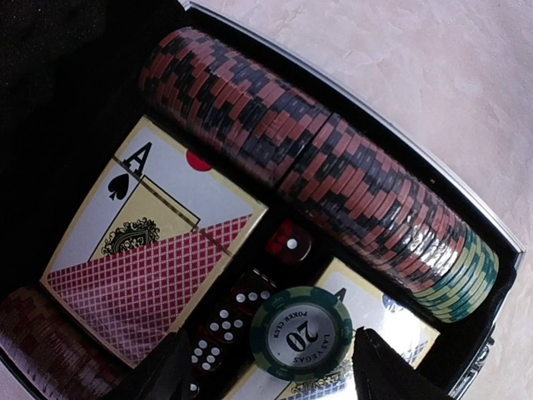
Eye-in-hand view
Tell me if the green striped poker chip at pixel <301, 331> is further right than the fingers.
yes
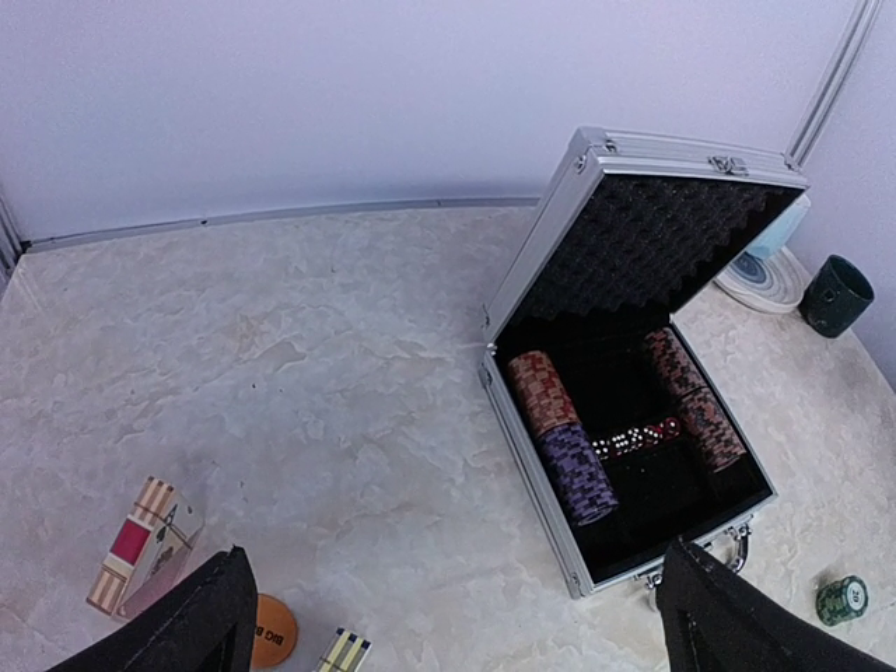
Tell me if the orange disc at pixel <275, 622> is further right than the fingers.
no
